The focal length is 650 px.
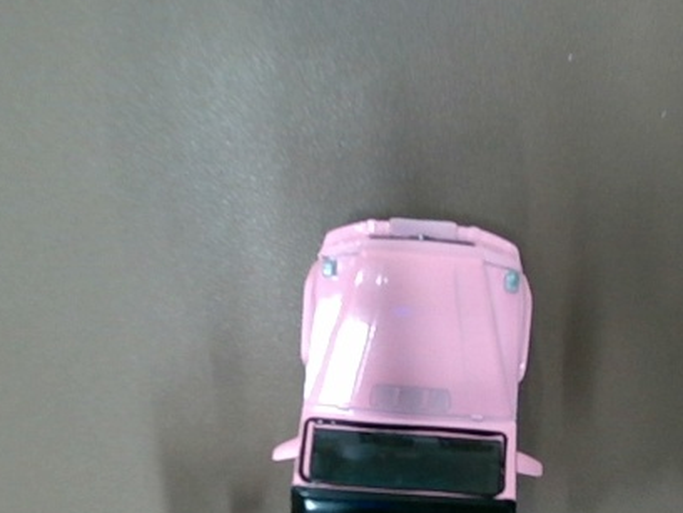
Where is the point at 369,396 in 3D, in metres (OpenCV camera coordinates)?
(0.006, 0.029, 0.132)

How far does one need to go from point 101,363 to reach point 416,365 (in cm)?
8.6

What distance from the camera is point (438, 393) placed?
13.1 centimetres

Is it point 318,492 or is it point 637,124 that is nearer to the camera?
point 318,492

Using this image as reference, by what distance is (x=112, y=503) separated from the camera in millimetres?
174

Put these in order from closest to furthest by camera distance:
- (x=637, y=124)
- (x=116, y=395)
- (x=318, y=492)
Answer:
(x=318, y=492) < (x=637, y=124) < (x=116, y=395)

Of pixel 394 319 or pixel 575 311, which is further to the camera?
pixel 575 311

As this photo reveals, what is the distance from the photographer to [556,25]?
15.2 centimetres

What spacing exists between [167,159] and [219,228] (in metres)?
0.021

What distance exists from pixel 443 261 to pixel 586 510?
81 mm

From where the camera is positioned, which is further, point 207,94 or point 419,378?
point 207,94

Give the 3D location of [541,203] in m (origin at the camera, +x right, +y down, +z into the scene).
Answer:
(0.049, -0.013, 0.155)

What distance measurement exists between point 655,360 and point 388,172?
3.23 inches

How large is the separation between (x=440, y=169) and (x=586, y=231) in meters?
0.039

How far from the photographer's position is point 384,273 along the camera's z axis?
136 mm

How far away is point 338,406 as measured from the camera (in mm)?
133

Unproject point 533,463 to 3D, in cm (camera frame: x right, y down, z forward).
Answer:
(4.5, 4.9, 14.6)

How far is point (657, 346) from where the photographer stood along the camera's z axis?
154 millimetres

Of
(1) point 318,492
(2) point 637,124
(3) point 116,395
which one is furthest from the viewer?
(3) point 116,395

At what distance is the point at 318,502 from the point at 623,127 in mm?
111

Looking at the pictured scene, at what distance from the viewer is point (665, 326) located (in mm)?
153

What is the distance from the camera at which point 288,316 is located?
165mm

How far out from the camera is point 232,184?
165mm
